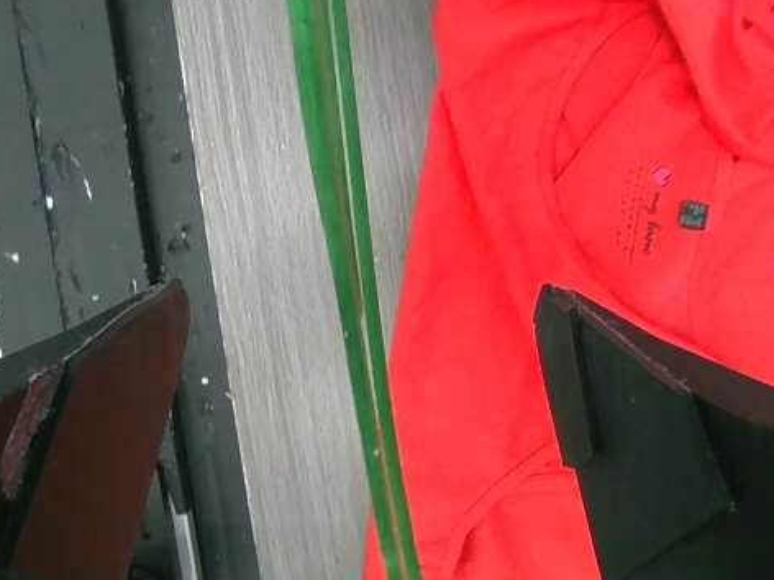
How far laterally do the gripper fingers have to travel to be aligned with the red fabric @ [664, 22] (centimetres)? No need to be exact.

For the red fabric @ [664, 22]: 18 cm right.

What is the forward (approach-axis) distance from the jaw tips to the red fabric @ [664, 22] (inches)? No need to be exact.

10 in.

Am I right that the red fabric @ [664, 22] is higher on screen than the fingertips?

Yes.

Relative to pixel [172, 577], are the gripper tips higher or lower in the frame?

The gripper tips are higher in the frame.

